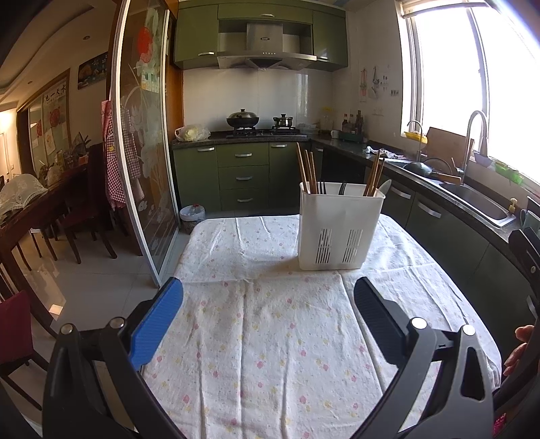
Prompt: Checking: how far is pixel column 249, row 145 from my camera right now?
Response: About 1.77 metres

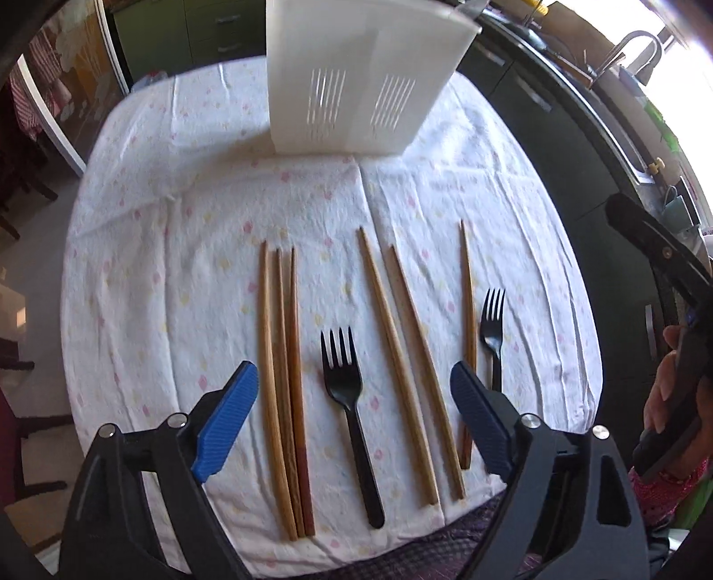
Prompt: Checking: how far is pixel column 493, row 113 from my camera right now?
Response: About 0.33 metres

